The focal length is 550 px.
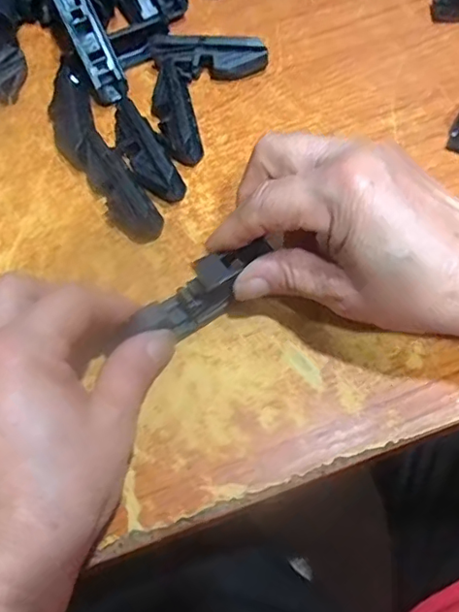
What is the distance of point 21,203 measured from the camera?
330 mm

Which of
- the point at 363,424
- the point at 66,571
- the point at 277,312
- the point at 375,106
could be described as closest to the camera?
the point at 66,571

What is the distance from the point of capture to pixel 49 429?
20.1 centimetres

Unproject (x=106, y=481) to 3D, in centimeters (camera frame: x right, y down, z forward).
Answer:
(-4.8, 6.9, 21.4)

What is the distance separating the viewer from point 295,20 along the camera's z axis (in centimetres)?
38.6

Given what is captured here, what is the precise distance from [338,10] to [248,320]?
242 millimetres

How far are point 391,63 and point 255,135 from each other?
0.105m

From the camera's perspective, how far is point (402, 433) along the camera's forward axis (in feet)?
0.833

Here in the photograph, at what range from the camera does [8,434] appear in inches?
7.68

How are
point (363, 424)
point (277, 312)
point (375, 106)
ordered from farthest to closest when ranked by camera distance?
point (375, 106) > point (277, 312) > point (363, 424)

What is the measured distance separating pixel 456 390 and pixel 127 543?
167mm

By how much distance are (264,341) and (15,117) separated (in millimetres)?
223

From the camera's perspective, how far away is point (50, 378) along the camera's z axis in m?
0.209

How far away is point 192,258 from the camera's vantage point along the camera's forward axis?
0.999ft

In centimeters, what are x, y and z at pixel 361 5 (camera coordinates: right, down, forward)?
(9.1, -20.6, 38.7)

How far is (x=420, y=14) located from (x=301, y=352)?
0.264 metres

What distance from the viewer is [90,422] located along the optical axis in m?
0.215

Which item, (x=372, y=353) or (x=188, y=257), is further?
(x=188, y=257)

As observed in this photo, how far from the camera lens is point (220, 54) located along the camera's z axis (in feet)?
1.153

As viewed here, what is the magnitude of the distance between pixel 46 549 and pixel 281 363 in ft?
0.441

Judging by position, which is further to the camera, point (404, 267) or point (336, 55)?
point (336, 55)

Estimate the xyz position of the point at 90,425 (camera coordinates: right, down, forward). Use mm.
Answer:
(-54, 47, 214)

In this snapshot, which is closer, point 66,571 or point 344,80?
point 66,571
